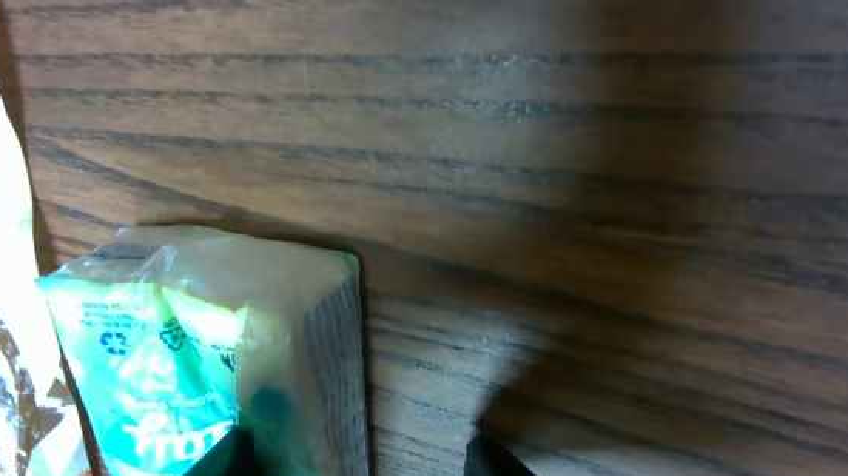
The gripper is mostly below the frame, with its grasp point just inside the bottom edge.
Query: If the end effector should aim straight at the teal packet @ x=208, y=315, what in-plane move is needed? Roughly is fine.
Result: 25 millimeters to the left, then 33 millimeters up
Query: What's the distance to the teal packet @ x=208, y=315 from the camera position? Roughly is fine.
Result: 77 millimeters
